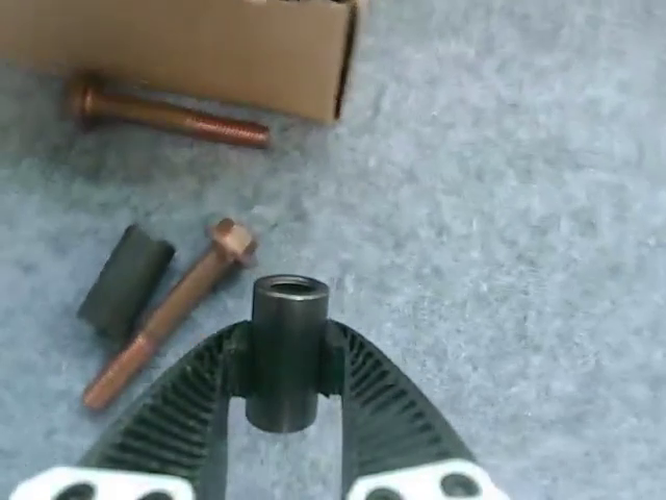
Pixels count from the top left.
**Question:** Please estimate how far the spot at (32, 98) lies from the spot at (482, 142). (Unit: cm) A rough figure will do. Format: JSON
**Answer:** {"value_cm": 18}

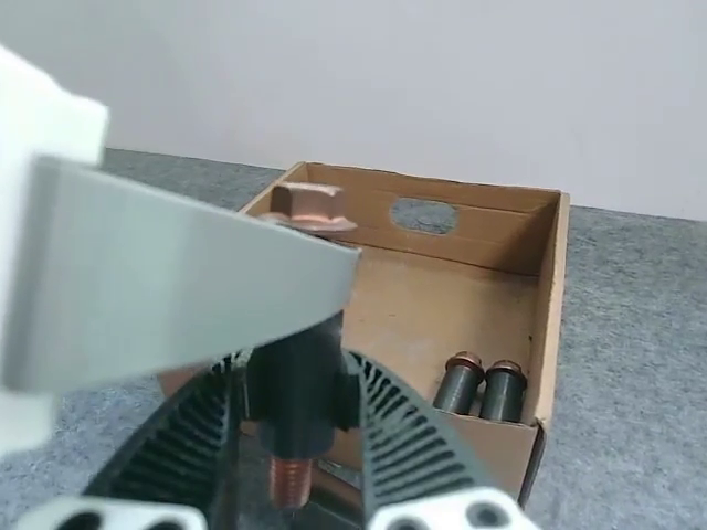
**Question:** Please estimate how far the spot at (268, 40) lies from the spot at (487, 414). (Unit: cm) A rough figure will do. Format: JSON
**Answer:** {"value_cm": 37}

